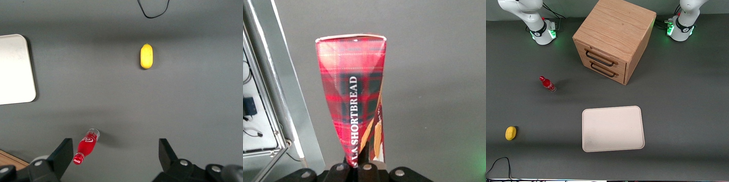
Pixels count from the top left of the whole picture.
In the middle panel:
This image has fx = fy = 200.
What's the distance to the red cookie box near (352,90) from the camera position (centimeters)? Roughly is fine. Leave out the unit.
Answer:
11
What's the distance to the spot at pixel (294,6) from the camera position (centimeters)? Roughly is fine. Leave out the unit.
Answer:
60
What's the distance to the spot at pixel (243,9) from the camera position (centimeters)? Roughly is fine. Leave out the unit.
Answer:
138
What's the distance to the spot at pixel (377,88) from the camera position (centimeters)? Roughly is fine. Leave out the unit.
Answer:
12
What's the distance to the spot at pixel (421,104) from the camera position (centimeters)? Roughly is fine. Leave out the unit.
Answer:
65
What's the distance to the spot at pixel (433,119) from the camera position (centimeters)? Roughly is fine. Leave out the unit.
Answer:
66
